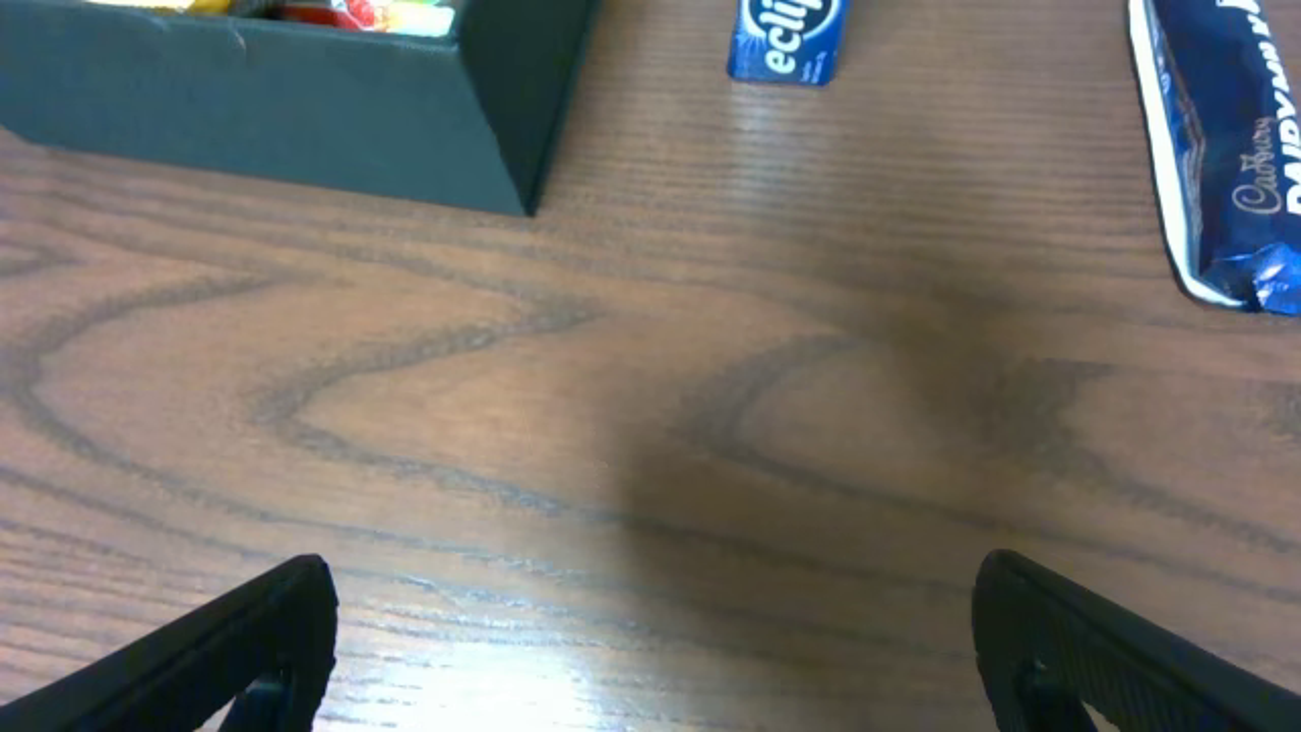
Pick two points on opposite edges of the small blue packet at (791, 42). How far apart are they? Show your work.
Real size ≈ 3.7 cm
Opposite edges: (732, 42), (840, 42)
Size in pixels = 840 − 732 = 108 px
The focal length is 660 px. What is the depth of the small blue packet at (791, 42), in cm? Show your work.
Depth = focal length × real size ÷ size in pixels = 660 × 3.7 ÷ 108 = 22.6 cm
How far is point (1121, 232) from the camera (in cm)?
21.4
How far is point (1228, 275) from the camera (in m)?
0.192
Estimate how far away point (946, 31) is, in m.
0.247
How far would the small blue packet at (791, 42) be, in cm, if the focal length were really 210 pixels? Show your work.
Depth = focal length × real size ÷ size in pixels = 210 × 3.7 ÷ 108 = 7.2 cm
